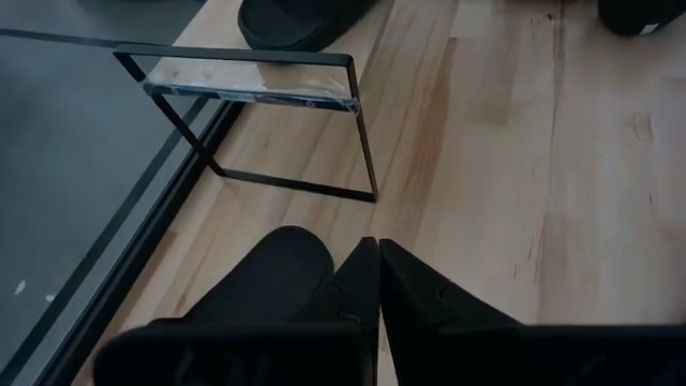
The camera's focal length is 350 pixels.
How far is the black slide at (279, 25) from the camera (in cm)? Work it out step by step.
True size: about 9.1 cm
Endpoints: (239, 25), (351, 25)
Size in the image = 351 - 239 = 112 px
Depth = focal length * true size / size in the image = 350 * 9.1 / 112 = 28.4 cm
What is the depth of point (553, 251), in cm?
31.5
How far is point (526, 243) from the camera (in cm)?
32.3
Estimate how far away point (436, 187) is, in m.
0.370
